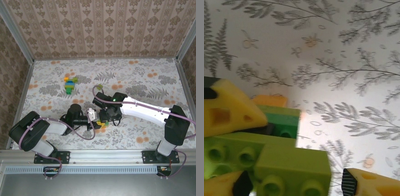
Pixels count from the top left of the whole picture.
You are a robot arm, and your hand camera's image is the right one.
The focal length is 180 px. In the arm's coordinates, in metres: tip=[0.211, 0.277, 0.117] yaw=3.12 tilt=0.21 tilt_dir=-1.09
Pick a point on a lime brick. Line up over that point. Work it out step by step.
Lime brick: at (292, 180)
Going straight down, the gripper lands at: (294, 177)
Gap right in the image ≈ 0.001 m
Gap up in the image ≈ 0.012 m
Image right, in the arm's axes = (cos(yaw), sin(yaw)) = (cos(3.12), sin(3.12)) = (-1.000, 0.022)
Image up, in the arm's axes = (-sin(yaw), cos(yaw)) = (-0.022, -1.000)
Move = gap right * image right + gap up * image up = 0.001 * (-1.000, 0.022) + 0.012 * (-0.022, -1.000) = (-0.001, -0.012) m
Goal = tip + move = (0.211, 0.277) + (-0.001, -0.012) = (0.210, 0.265) m
Length of the move = sqrt((-0.001)^2 + (-0.012)^2) = 0.012 m
Lined up before moving (within 0.02 m)? 0.012 < 0.02, so yes
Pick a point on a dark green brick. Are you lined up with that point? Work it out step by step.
Dark green brick: at (282, 123)
Going straight down, the gripper lands at: (294, 177)
Gap right in the image ≈ -0.009 m
Gap up in the image ≈ 0.021 m
Image right, in the arm's axes = (cos(yaw), sin(yaw)) = (cos(3.12), sin(3.12)) = (-1.000, 0.022)
Image up, in the arm's axes = (-sin(yaw), cos(yaw)) = (-0.022, -1.000)
Move = gap right * image right + gap up * image up = -0.009 * (-1.000, 0.022) + 0.021 * (-0.022, -1.000) = (0.009, -0.021) m
Goal = tip + move = (0.211, 0.277) + (0.009, -0.021) = (0.220, 0.256) m
Length of the move = sqrt(0.009^2 + (-0.021)^2) = 0.023 m
Lined up (within 0.02 m)? 0.023 >= 0.02, so no
